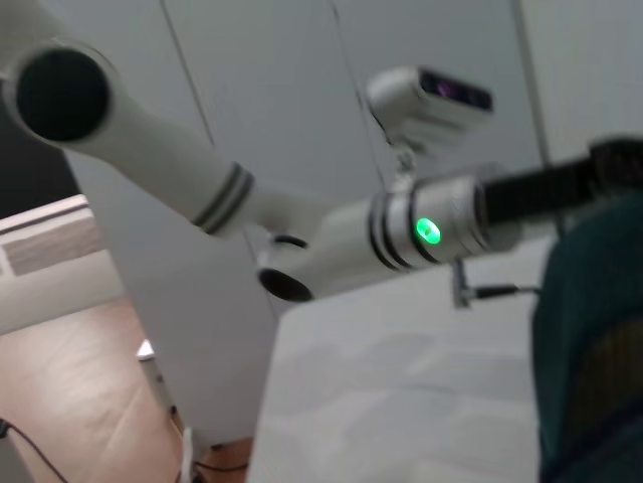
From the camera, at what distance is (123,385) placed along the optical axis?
2604 millimetres

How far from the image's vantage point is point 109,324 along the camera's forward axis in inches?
131.45

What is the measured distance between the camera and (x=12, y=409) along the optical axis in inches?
105.74

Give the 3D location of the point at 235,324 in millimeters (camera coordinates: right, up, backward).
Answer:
(-249, -218, -1634)

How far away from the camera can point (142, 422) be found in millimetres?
2264

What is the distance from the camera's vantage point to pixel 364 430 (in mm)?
471

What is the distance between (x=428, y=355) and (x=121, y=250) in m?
1.224

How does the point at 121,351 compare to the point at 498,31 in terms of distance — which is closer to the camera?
the point at 498,31

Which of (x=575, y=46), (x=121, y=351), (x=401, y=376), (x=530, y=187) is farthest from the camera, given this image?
(x=121, y=351)

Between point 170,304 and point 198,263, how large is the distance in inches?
6.52

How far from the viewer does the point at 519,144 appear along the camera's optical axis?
4.114 ft

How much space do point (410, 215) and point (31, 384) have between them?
9.700 ft

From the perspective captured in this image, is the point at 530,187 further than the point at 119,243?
No

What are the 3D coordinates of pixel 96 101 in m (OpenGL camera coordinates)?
(-0.151, 0.093, -0.402)

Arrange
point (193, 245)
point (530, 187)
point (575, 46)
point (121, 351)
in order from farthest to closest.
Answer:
point (121, 351) > point (193, 245) > point (575, 46) > point (530, 187)

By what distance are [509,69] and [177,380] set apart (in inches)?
48.31

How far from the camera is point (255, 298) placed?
157.9 centimetres

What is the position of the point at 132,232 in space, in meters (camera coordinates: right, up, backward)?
(-0.503, 0.027, -1.568)

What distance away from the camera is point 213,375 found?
1.731 m

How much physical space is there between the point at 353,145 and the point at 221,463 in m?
1.073

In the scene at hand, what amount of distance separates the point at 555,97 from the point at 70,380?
8.139 feet

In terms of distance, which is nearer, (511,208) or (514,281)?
(511,208)

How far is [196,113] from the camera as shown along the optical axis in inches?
52.96
